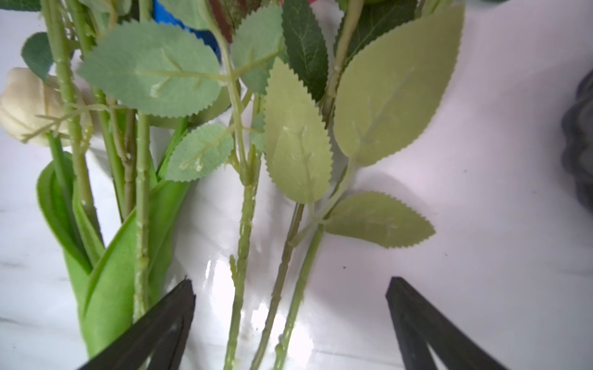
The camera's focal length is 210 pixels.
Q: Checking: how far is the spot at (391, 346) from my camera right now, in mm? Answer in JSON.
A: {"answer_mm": 104}
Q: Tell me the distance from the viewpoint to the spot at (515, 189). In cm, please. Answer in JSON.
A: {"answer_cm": 10}
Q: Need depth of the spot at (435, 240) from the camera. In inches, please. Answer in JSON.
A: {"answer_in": 4}
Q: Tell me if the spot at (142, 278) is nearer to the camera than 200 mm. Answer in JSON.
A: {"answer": true}
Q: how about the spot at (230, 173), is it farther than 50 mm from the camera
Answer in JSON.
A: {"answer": true}
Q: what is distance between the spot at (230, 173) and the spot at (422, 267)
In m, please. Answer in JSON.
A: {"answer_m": 0.11}
